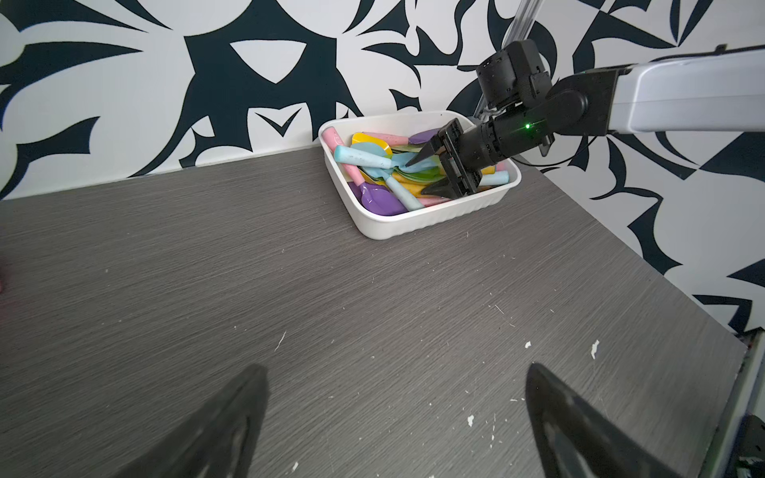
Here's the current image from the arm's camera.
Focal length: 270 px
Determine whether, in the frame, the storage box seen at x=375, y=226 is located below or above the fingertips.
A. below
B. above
B
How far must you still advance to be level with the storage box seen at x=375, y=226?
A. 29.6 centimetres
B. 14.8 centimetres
A
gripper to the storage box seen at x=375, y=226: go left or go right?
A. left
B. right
A
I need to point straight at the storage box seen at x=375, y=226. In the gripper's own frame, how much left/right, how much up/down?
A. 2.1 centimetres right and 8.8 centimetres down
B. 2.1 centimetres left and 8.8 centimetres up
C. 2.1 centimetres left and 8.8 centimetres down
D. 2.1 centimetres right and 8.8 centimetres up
C
